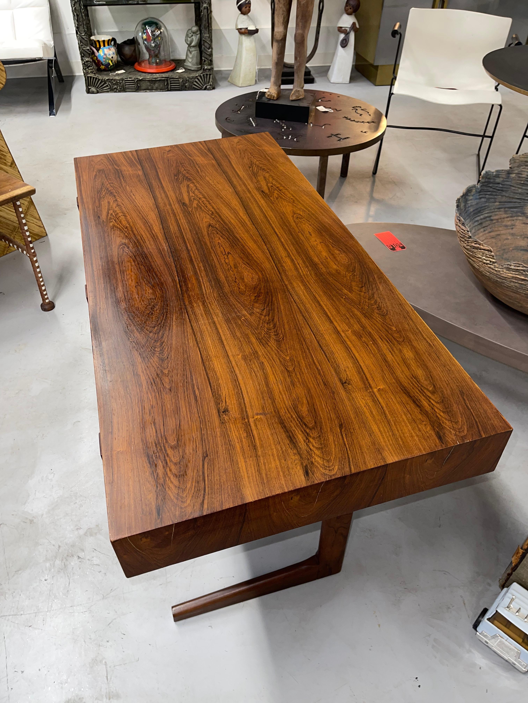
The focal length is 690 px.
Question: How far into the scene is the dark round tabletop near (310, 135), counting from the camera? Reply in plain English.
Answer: The dark round tabletop near (310, 135) has a depth from the camera of 112.9 in.

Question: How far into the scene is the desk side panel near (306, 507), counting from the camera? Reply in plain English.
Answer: The desk side panel near (306, 507) has a depth from the camera of 56.5 in.

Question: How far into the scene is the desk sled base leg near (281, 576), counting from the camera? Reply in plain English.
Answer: The desk sled base leg near (281, 576) has a depth from the camera of 70.9 in.

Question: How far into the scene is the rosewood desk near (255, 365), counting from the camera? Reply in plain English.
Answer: The rosewood desk near (255, 365) has a depth from the camera of 62.5 in.

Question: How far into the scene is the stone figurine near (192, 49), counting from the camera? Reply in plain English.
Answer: The stone figurine near (192, 49) has a depth from the camera of 174.5 in.

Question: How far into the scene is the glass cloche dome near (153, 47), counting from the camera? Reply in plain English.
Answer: The glass cloche dome near (153, 47) has a depth from the camera of 172.9 in.

